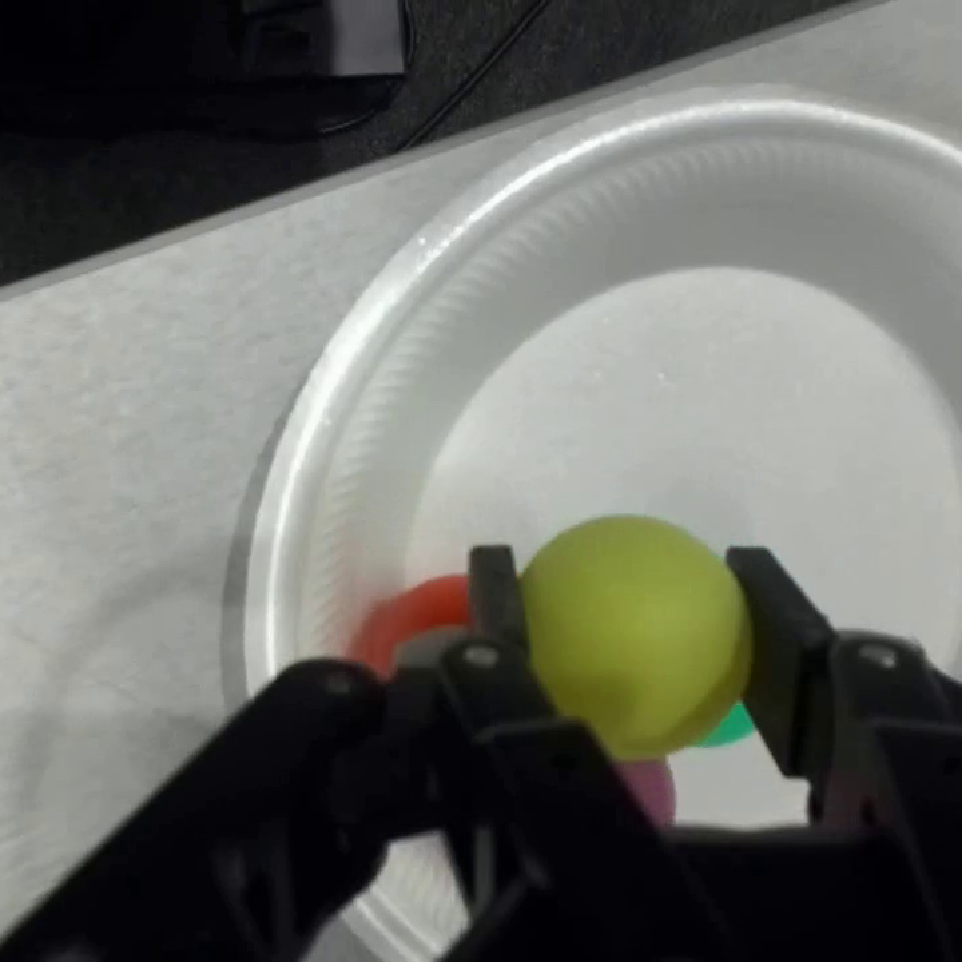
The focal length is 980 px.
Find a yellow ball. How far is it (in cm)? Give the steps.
Position in the image: (637, 635)
Edge pixels: (621, 515), (659, 760)
Size in the image = √((659 - 621)² + (760 - 515)²) = 248 px
Actual size ≈ 3.9 cm
Distance from the camera = focal length · actual size / size in the image = 980 · 3.9 / 248 = 15.4 cm
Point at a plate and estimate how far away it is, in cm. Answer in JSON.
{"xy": [711, 389], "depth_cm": 23.6}
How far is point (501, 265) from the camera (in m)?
0.203
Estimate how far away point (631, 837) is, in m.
0.087
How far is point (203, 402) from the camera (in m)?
0.214
